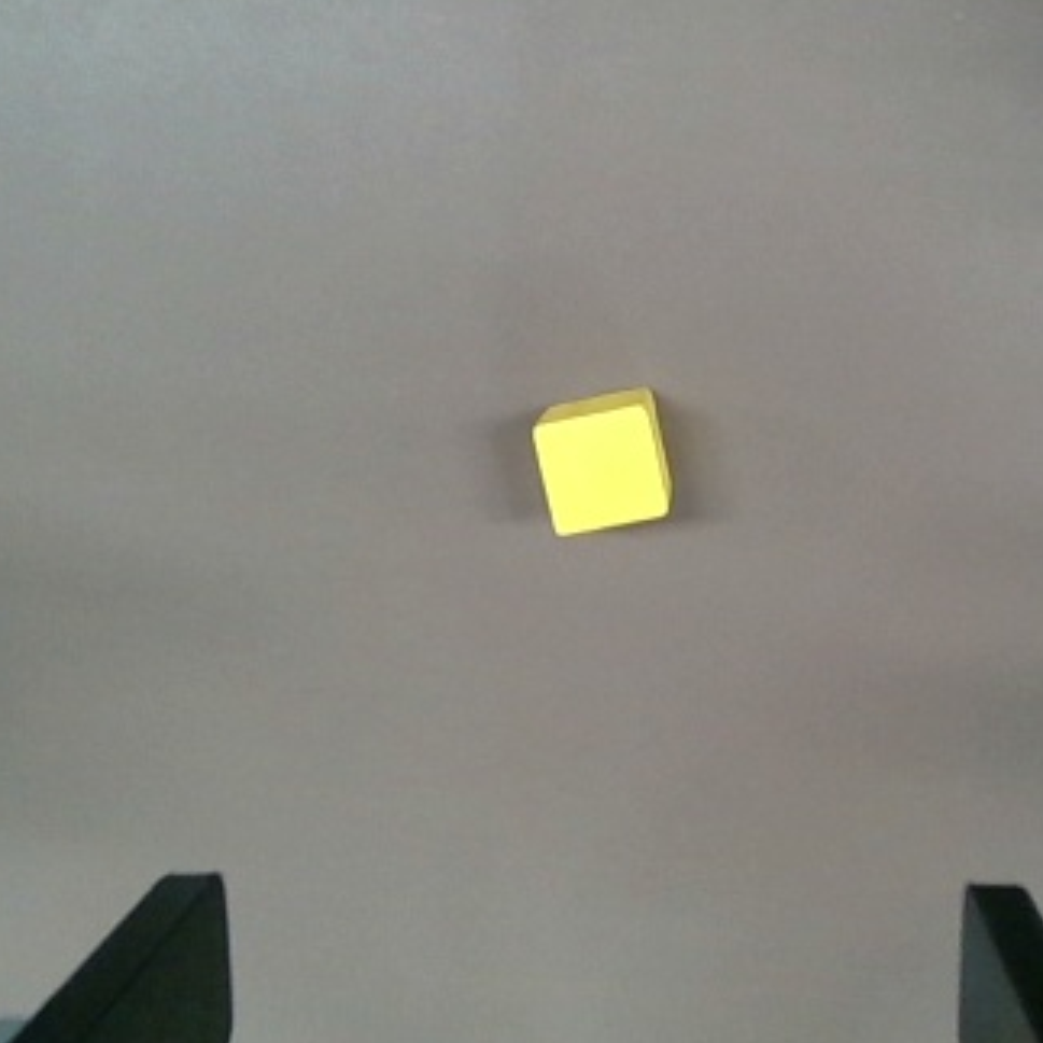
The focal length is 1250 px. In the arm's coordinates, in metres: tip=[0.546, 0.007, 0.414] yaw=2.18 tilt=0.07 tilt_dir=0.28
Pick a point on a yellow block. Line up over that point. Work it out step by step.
Yellow block: at (598, 447)
Going straight down, the gripper lands at: (678, 423)
Gap right in the picture ≈ -0.032 m
Gap up in the picture ≈ -0.002 m
Picture right, in the arm's axes = (cos(yaw), sin(yaw)) = (cos(2.18), sin(2.18)) = (-0.572, 0.820)
Picture up, in the arm's axes = (-sin(yaw), cos(yaw)) = (-0.820, -0.572)
Move = gap right · picture right + gap up · picture up = -0.032 · (-0.572, 0.820) + (-0.002) · (-0.820, -0.572) = (0.020, -0.025) m
Target = tip + move = (0.546, 0.007) + (0.020, -0.025) = (0.566, -0.018) m
Distance to move = √(0.020² + (-0.025)²) = 0.032 m
Lined up to begin with (within 0.02 m)? 0.032 ≥ 0.02, so no
